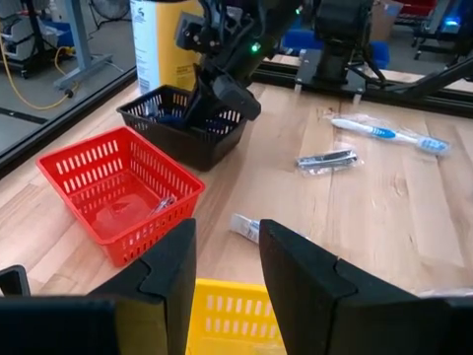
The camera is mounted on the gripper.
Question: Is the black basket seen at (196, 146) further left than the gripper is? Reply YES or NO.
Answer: YES

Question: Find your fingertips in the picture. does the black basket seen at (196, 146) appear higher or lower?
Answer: higher

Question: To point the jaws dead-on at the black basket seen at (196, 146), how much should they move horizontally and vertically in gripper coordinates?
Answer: 1.6 cm left and 4.0 cm down

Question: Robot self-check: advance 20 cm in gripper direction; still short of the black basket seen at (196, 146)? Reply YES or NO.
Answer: YES

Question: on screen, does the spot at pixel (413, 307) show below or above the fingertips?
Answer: below

